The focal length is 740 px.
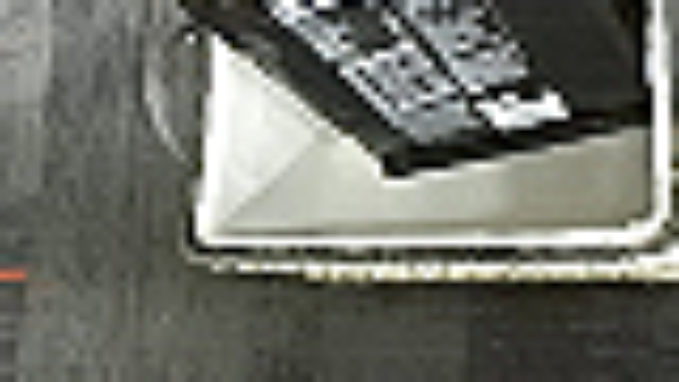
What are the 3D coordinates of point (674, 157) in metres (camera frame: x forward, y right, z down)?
(0.388, 0.186, -0.019)

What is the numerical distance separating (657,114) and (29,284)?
33.53 inches

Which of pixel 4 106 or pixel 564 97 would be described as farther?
pixel 4 106

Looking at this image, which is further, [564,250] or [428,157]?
[428,157]

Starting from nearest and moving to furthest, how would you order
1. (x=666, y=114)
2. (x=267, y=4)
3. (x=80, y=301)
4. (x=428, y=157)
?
(x=666, y=114), (x=267, y=4), (x=428, y=157), (x=80, y=301)

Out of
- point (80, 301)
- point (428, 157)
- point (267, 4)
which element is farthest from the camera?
point (80, 301)

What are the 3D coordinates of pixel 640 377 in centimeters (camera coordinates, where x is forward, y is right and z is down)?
(54.2, 23.2, 14.5)

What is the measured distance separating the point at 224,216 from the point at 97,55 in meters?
0.487

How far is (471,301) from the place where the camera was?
641mm

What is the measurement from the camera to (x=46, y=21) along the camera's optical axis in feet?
3.566

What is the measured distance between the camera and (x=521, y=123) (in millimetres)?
568

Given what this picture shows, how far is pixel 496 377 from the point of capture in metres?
0.616

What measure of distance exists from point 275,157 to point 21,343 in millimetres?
526

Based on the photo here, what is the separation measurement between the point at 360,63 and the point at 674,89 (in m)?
0.230

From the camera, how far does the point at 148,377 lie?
86.6 cm

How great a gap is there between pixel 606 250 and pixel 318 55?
9.90 inches

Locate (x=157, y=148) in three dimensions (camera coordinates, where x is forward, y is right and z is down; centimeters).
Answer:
(91.9, -20.7, -5.0)

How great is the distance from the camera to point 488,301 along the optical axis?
63.1cm

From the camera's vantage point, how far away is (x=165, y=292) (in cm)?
87.0

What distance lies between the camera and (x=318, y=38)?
1.724 ft

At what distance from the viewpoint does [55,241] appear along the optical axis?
100.2cm

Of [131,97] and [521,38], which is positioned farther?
[131,97]

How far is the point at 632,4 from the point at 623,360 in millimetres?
273
